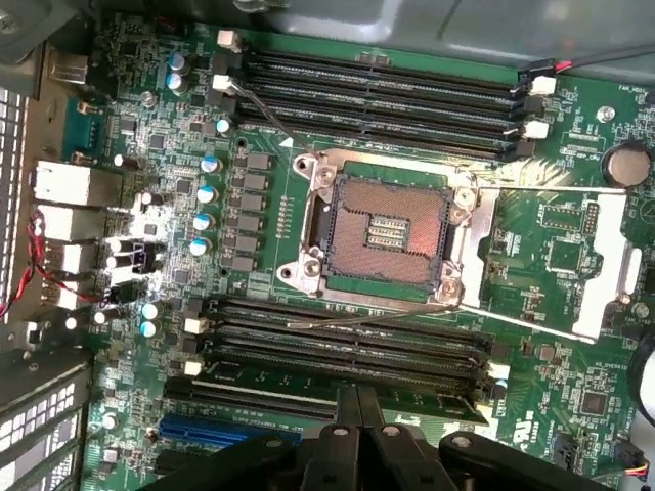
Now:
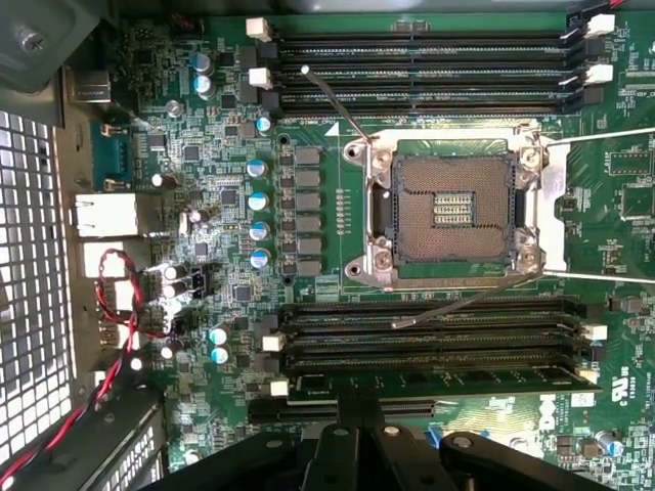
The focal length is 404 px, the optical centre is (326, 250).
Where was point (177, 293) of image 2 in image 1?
[118, 265]
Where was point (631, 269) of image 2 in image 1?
[550, 318]
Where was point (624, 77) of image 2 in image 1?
[567, 137]
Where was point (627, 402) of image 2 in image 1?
[528, 445]
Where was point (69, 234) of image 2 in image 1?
[24, 194]
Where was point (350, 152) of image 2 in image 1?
[301, 164]
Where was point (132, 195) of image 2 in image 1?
[87, 170]
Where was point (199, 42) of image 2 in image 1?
[180, 43]
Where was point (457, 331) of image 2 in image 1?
[373, 348]
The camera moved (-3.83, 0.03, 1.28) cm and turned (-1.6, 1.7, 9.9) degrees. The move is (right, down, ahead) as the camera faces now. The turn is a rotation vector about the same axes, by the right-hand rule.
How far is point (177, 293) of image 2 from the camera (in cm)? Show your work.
Match in image 1: (118, 265)
Lens distortion: small
Corrected for the turn = (118, 265) rotated by (1.6, -1.7, -9.9) degrees = (108, 291)
Shift in x = 108 - 177 = -69 px
Pixels from centre = 108 - 326 = -218 px
Depth = (focal length × move right - pixels from centre × move ahead) / shift = (404 × (-3.83) - (-218) × 1.28) / (-69) = (-1547.32 - (-279.04)) / (-69) = -1268.28 / (-69) = 18.4 cm
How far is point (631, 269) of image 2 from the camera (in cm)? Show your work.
Match in image 1: (550, 318)
Lens distortion: small
Corrected for the turn = (550, 318) rotated by (1.6, -1.7, -9.9) degrees = (541, 268)
Shift in x = 541 - 631 = -90 px
Pixels from centre = 541 - 326 = 215 px
Depth = (focal length × move right - pixels from centre × move ahead) / shift = (404 × (-3.83) - 215 × 1.28) / (-90) = (-1547.32 - 275.2) / (-90) = -1822.52 / (-90) = 20.3 cm
